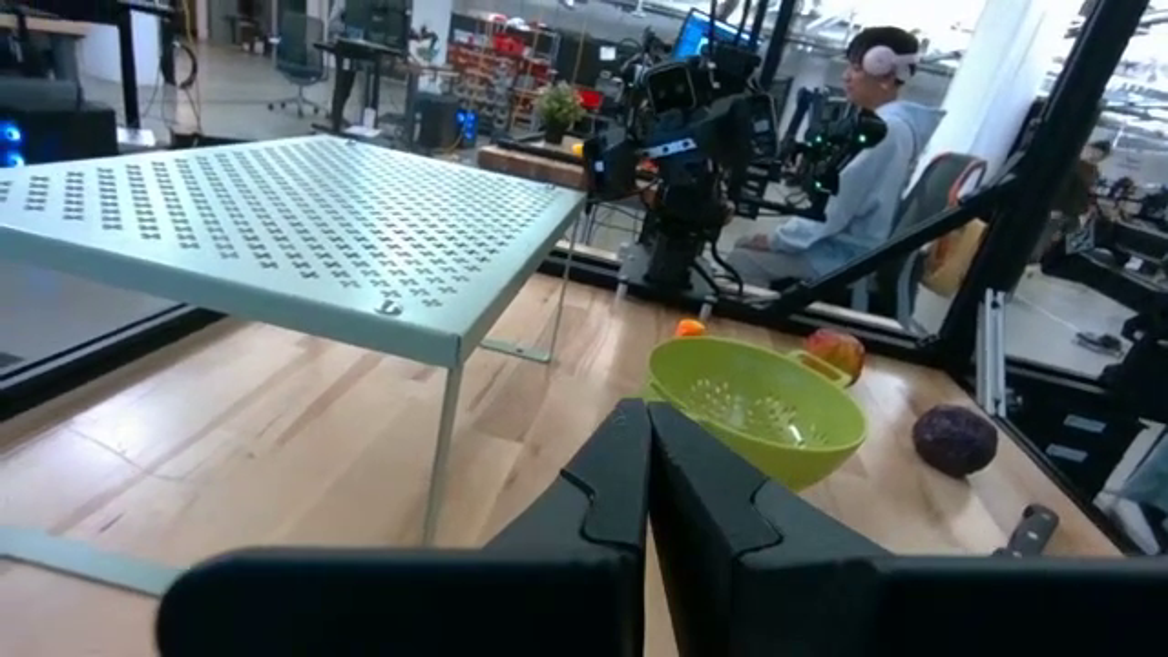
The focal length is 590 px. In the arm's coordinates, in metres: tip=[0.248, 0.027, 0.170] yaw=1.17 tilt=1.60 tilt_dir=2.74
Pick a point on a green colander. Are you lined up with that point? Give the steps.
Green colander: at (769, 400)
Spot straight below the gripper: below the picture
Error right in the picture ≈ 0.152 m
Error up in the picture ≈ 0.314 m
Picture right, in the arm's axes = (cos(yaw), sin(yaw)) = (cos(1.17), sin(1.17)) = (0.390, 0.921)
Picture up, in the arm's axes = (-sin(yaw), cos(yaw)) = (-0.921, 0.390)
Move = error right × picture right + error up × picture up = 0.152 × (0.390, 0.921) + 0.314 × (-0.921, 0.390) = (-0.230, 0.262) m
Goal = tip + move = (0.248, 0.027) + (-0.230, 0.262) = (0.018, 0.289) m
Length of the move = √((-0.230)² + 0.262²) = 0.349 m
Lined up (within 0.02 m)? 0.349 ≥ 0.02, so no
